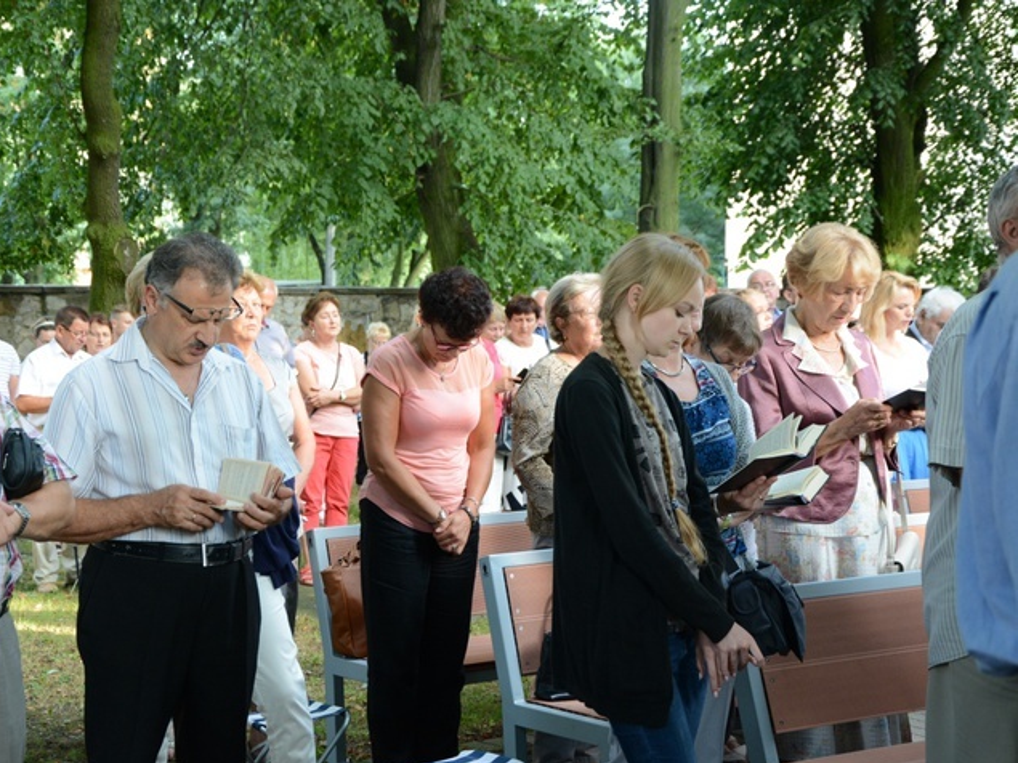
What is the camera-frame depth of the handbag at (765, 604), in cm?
410.9
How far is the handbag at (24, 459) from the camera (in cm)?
373.2
